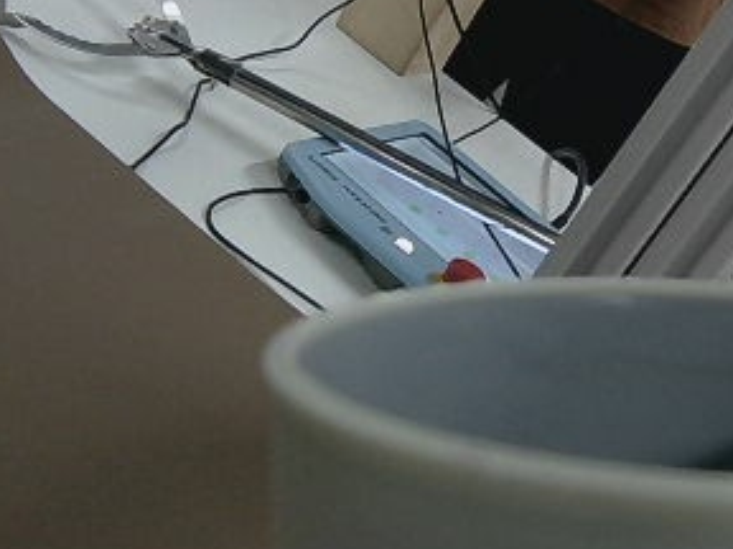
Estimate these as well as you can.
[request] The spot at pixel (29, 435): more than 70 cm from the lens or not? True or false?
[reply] false
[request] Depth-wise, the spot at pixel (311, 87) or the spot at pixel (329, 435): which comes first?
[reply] spot at pixel (329, 435)
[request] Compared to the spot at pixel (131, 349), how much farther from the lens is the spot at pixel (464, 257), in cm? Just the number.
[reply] 37.1
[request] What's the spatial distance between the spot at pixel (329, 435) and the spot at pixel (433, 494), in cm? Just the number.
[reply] 1.2
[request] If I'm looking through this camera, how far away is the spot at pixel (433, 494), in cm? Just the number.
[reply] 9.4
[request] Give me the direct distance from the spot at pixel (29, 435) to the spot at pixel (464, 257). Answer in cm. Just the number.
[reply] 47.6
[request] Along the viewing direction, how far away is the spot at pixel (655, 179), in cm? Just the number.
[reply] 44.7
